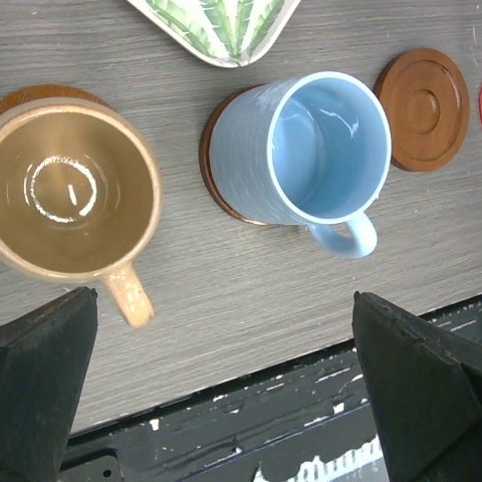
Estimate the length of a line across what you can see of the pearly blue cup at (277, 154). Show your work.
Real size ≈ 12.0 cm
Edge pixels: (210, 144), (387, 172)
Size in pixels = √((387 − 210)² + (172 − 144)²) = 179 px
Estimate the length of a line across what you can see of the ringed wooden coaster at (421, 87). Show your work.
Real size ≈ 10.9 cm
Edge pixels: (410, 50), (440, 167)
Size in pixels = √((440 − 410)² + (167 − 50)²) = 121 px
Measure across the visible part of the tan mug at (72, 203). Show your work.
Real size ≈ 8.7 cm
Edge pixels: (37, 276), (117, 114)
Size in pixels = √((117 − 37)² + (276 − 114)²) = 181 px
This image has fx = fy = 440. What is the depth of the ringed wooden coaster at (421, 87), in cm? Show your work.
Depth = focal length × real size ÷ size in pixels = 440 × 10.9 ÷ 121 = 39.6 cm
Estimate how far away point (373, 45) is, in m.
0.38
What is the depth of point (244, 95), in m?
0.30
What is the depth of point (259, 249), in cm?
36.0
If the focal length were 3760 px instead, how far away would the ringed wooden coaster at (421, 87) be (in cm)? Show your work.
Depth = focal length × real size ÷ size in pixels = 3760 × 10.9 ÷ 121 = 338.7 cm
